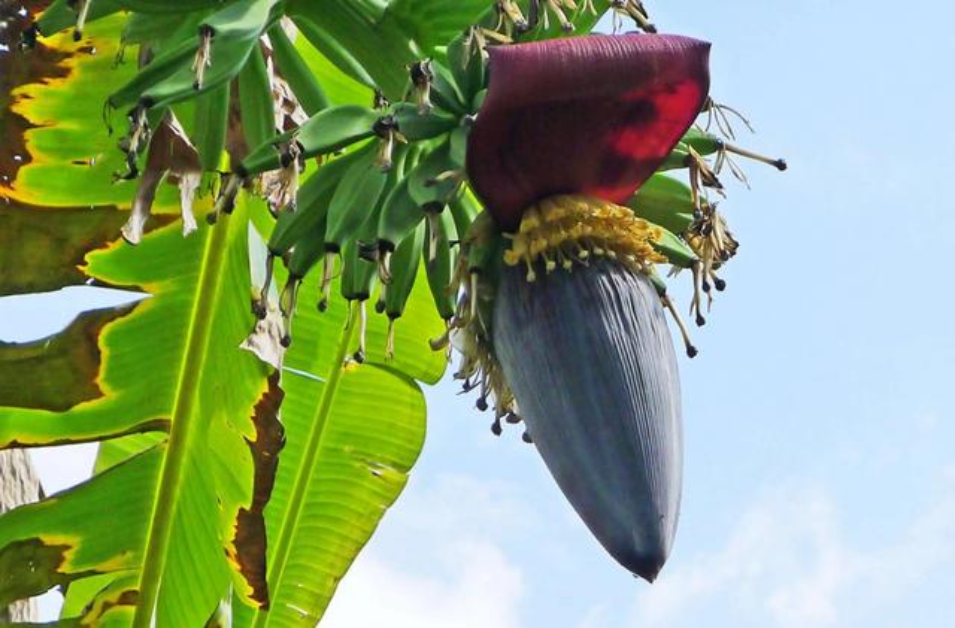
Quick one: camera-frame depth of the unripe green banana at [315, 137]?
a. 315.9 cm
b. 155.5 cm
b
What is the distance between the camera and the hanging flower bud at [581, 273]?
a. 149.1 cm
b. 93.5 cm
a
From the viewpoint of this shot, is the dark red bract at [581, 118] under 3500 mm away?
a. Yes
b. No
a
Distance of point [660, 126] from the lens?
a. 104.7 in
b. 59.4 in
b
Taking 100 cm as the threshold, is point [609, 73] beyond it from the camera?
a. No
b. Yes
b
